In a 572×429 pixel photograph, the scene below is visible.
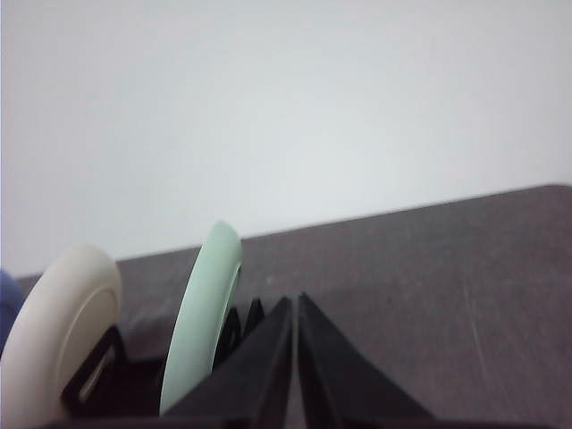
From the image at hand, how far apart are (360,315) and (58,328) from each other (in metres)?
0.330

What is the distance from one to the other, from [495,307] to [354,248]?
0.248 meters

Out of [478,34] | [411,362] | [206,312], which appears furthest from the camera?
[478,34]

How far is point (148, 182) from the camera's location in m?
0.785

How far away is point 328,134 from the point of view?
73.6 centimetres

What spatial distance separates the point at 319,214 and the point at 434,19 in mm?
387

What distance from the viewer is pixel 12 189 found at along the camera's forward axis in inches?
31.63

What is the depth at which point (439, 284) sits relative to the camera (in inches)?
21.01

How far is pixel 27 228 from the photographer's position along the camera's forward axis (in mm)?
835

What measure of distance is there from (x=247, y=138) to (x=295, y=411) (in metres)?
0.489

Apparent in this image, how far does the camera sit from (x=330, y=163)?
75.5 centimetres

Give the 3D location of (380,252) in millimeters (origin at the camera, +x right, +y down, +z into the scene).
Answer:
(138, 63, 645)

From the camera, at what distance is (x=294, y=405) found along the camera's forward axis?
1.315 feet

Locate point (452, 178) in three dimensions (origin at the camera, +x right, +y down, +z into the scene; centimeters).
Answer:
(29.6, -6.5, 75.5)

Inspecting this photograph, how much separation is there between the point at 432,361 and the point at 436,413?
63 millimetres

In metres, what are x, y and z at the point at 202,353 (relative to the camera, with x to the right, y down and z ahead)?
(-0.071, 0.109, 0.314)

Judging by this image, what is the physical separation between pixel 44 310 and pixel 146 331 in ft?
0.831

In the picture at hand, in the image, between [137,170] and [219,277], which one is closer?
[219,277]

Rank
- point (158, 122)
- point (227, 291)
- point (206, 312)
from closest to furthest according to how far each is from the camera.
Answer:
1. point (206, 312)
2. point (227, 291)
3. point (158, 122)

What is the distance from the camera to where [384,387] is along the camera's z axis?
0.250 ft

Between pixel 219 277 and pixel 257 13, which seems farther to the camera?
pixel 257 13

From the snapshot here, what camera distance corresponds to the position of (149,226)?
0.820 m

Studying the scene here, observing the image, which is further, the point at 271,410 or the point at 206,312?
the point at 206,312
